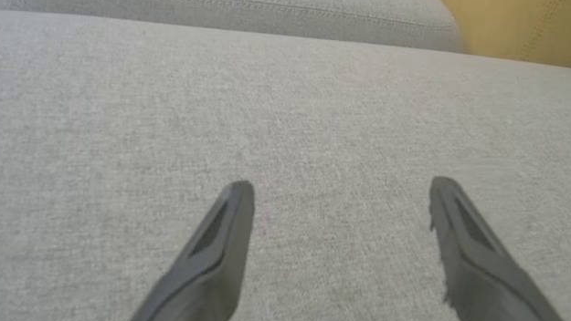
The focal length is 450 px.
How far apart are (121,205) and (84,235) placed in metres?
0.016

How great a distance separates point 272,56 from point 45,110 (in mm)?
134

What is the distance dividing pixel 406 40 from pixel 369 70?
29.1cm

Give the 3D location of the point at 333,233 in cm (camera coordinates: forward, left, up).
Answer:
(16.5, -1.8, -2.7)

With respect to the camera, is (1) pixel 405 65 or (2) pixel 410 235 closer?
(2) pixel 410 235

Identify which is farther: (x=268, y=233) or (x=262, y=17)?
(x=262, y=17)

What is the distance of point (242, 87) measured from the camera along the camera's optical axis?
240mm

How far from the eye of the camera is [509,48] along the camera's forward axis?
1.904 ft

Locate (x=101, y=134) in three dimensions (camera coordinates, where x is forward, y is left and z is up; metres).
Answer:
(0.188, 0.073, 0.011)

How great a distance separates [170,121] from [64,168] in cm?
4.8

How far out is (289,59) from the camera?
28.3 cm

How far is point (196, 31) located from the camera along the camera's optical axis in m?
0.304

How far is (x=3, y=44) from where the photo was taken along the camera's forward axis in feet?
0.783

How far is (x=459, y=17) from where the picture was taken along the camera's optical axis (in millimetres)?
649

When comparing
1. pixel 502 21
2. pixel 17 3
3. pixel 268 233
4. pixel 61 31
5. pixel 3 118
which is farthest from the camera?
pixel 502 21

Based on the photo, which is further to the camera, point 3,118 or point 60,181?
point 3,118

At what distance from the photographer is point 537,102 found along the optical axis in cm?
30.1

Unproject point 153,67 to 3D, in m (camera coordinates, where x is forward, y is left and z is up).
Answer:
(0.243, 0.068, 0.049)

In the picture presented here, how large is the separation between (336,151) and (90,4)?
13.25 inches

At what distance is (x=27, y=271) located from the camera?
0.136 meters

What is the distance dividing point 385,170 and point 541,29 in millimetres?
485

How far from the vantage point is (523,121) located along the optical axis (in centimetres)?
26.9

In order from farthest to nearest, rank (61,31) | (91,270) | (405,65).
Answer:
(405,65) > (61,31) > (91,270)
